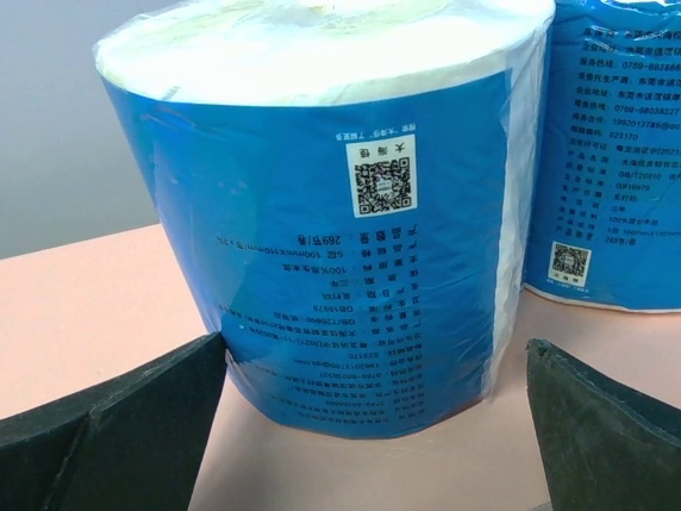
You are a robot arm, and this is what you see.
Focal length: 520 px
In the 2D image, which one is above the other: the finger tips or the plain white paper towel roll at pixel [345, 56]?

The plain white paper towel roll at pixel [345, 56]

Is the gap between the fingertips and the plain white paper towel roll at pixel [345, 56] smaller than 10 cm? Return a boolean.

True

